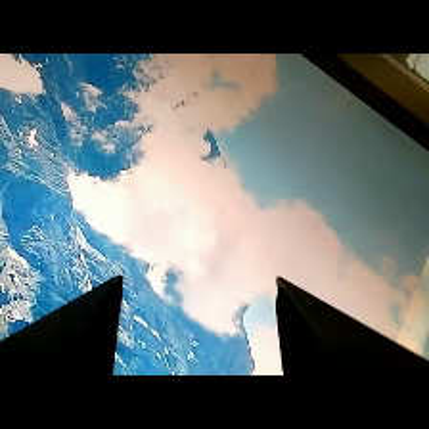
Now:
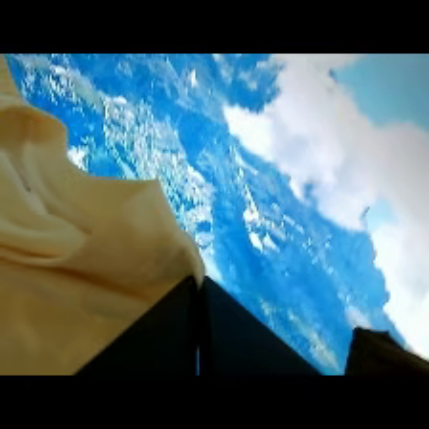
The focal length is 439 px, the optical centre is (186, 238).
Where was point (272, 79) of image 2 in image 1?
[135, 141]
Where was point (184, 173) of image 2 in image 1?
[2, 256]
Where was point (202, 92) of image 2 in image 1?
[41, 156]
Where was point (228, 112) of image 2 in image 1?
[74, 181]
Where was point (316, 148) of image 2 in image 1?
[188, 228]
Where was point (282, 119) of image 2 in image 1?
[144, 192]
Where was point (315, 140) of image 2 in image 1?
[185, 219]
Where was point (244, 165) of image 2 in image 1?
[87, 249]
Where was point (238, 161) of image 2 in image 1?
[80, 243]
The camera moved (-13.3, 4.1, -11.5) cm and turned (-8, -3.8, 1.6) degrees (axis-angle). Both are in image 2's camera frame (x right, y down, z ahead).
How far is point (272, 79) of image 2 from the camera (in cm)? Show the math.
Same point in image 1: (135, 141)
Lens distortion: small
Corrected for the turn = (135, 141) rotated by (8, 3.8, -1.6) degrees = (159, 76)
Parallax in x = 159 − 272 = -113 px
Pixels from centre = 159 − 186 = -27 px
Depth = (focal length × move right − pixels from centre × move ahead) ÷ parallax = (439 × (-13.3) − (-27) × (-11.5)) ÷ (-113) = (-5838.7 − 310.5) ÷ (-113) = -6149.2 ÷ (-113) = 54.4 cm
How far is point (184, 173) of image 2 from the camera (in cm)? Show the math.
Same point in image 1: (2, 256)
Lens distortion: small
Corrected for the turn = (2, 256) rotated by (8, 3.8, -1.6) degrees = (35, 199)
Parallax in x = 35 − 184 = -149 px
Pixels from centre = 35 − 186 = -151 px
Depth = (focal length × move right − pixels from centre × move ahead) ÷ parallax = (439 × (-13.3) − (-151) × (-11.5)) ÷ (-149) = (-5838.7 − 1736.5) ÷ (-149) = -7575.2 ÷ (-149) = 50.8 cm
